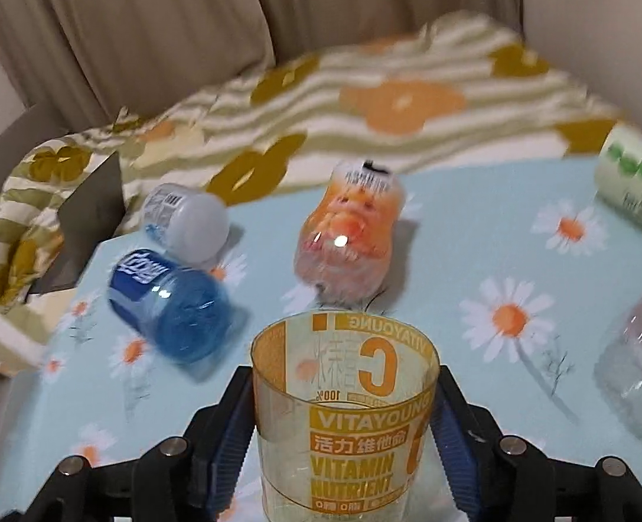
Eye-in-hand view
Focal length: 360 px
Query: Find the real distance, not the image one, between pixel (x=263, y=398) and pixel (x=551, y=370).
Options: 35.9 centimeters | 16.6 centimeters | 7.7 centimeters
Result: 16.6 centimeters
Query: Camera-to-pixel (x=408, y=342) range?
Options: 23.1 centimeters | 8.3 centimeters | 11.6 centimeters | 16.4 centimeters
Result: 11.6 centimeters
Query: At what distance from the camera does pixel (x=224, y=54) appear?
Options: 61.5 centimeters | 124.5 centimeters
Result: 124.5 centimeters
Query: Which object has the greater depth, pixel (x=527, y=431) or pixel (x=358, y=181)?
Options: pixel (x=527, y=431) | pixel (x=358, y=181)
Result: pixel (x=358, y=181)
Query: Find the depth of pixel (x=263, y=398).
Options: 9.5 centimeters | 4.4 centimeters | 2.0 centimeters | 20.8 centimeters
Result: 9.5 centimeters
Query: Tell me how far into the scene pixel (x=551, y=370) sits, measured from the camera.
Options: 16.9 centimeters | 29.5 centimeters
Result: 16.9 centimeters
Query: Estimate how far from the lens pixel (x=552, y=443) is.
Options: 14.3 centimeters | 22.6 centimeters
Result: 14.3 centimeters
Query: how far pixel (x=408, y=342) from pixel (x=552, y=443)
Options: 19.3 centimeters | 7.0 centimeters | 11.6 centimeters
Result: 11.6 centimeters
